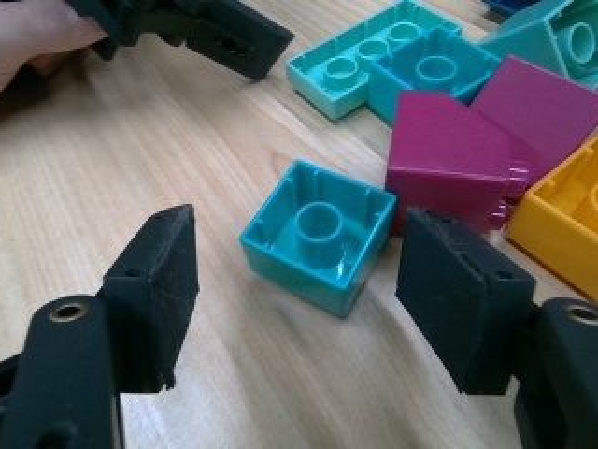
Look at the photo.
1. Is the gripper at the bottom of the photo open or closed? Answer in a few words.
It is open.
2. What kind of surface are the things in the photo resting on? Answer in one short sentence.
They are resting on a light surface with a wood grain.
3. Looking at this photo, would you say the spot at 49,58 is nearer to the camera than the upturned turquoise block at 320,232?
No.
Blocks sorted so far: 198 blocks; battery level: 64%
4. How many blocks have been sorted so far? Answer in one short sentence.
So far, 198 blocks have been sorted.
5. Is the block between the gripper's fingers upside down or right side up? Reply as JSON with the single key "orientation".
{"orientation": "upside down"}
